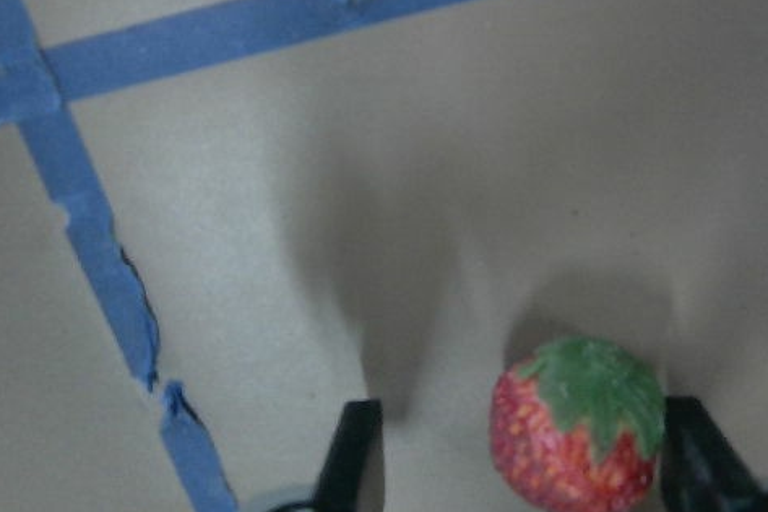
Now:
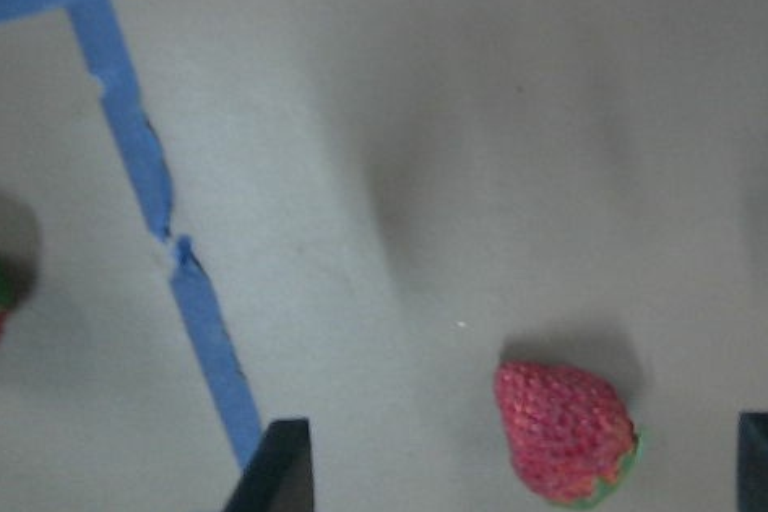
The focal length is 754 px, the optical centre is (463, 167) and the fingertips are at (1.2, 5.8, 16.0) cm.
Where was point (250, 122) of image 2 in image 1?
[250, 252]
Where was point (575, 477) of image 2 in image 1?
out of view
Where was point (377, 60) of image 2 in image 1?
[401, 180]
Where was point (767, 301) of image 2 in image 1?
out of view
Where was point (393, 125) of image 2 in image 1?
[420, 256]
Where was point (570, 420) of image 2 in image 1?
out of view
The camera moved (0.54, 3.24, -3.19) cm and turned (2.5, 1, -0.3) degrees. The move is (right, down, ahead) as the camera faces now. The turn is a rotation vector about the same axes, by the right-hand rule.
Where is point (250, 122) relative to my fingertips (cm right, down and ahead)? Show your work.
Same point in image 1: (250, 252)
Lens distortion: small
Without the rotation = (250, 252) rotated by (-2.5, -1, 0.3) degrees = (234, 285)
Shift in y = 285 − 122 = 163 px
Pixels from centre = 285 − 167 = 118 px
Depth = (focal length × move down − pixels from centre × move ahead) / shift = (754 × 3.24 − 118 × (-3.19)) / 163 = (2442.96 − (-376.42)) / 163 = 2819.38 / 163 = 17.3 cm
Right of the camera = (x − centre x) × depth / focal length = (250 − 463) × 17.3 / 754 = -4.9 cm
Down from the camera = (y − centre y) × depth / focal length = (122 − 167) × 17.3 / 754 = -1.0 cm
From the fingertips = (right, down, depth) − fingertips = (-4.9, -1.0, 17.3) − (1.2, 5.8, 16.0) = (-6.1, -6.8, 1.3) cm
Is that point where the fingertips would close? no
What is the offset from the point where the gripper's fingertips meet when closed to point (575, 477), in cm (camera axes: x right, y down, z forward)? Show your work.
Same point in image 1: out of view, so can't triangulate
Depth by eye ≈ 17.6 cm
Right of the camera = (x − centre x) × depth / focal length = (575 − 463) × 17.6 / 754 = 2.6 cm
Down from the camera = (y − centre y) × depth / focal length = (477 − 167) × 17.6 / 754 = 7.2 cm
From the fingertips = (right, down, depth) − fingertips = (2.6, 7.2, 17.6) − (1.2, 5.8, 16.0) = (1.4, 1.4, 1.6) cm
Is that point where the fingertips would close? maybe
